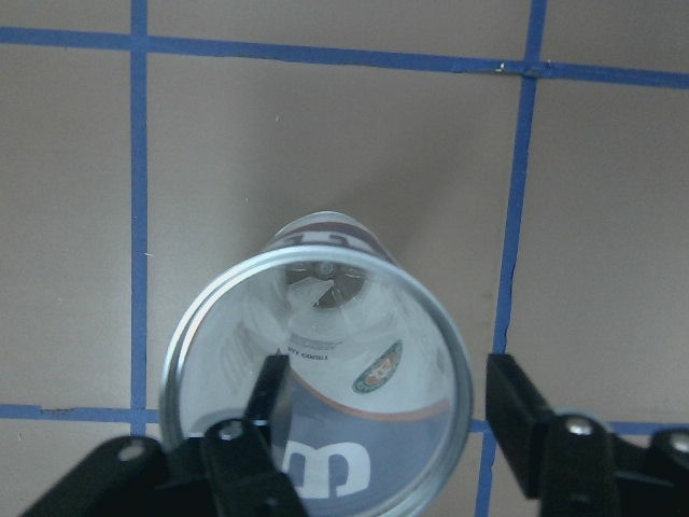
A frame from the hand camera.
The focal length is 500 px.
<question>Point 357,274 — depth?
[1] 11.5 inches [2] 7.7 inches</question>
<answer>1</answer>
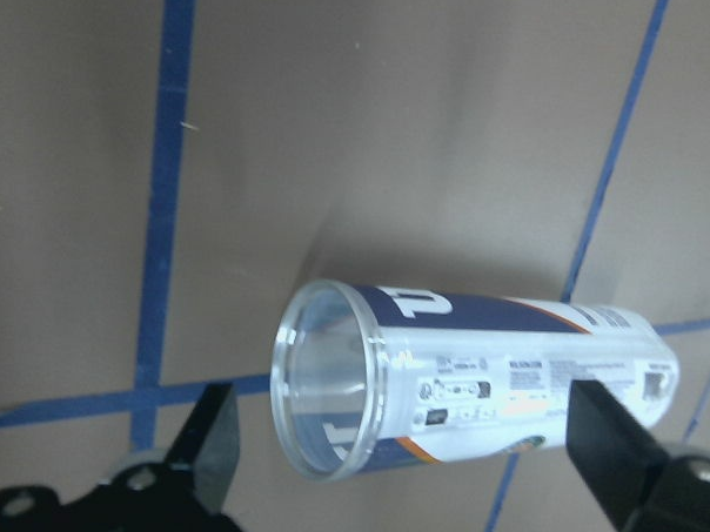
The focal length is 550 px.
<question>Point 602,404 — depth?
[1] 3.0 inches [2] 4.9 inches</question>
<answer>2</answer>
